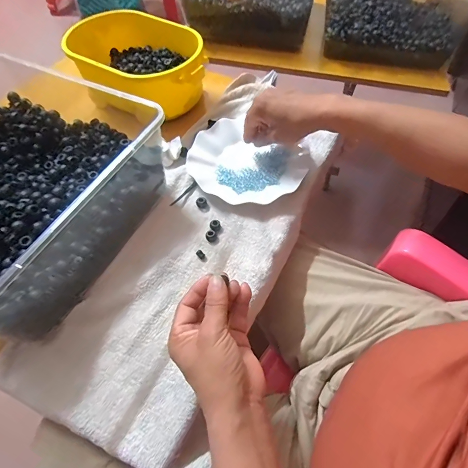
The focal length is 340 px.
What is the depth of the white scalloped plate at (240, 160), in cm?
53.5
